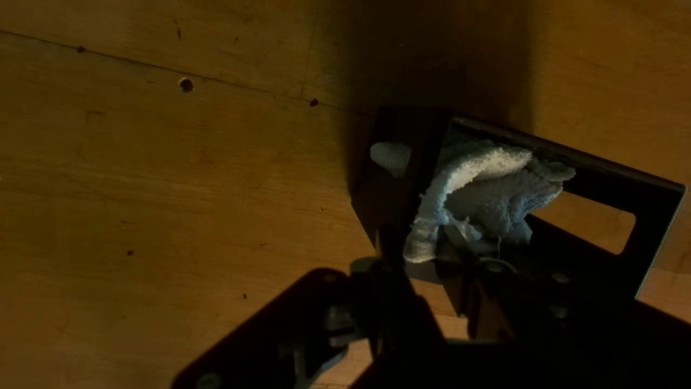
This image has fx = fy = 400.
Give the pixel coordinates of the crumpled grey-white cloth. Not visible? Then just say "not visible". column 485, row 200
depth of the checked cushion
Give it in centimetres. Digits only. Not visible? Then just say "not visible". not visible
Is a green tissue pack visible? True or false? False.
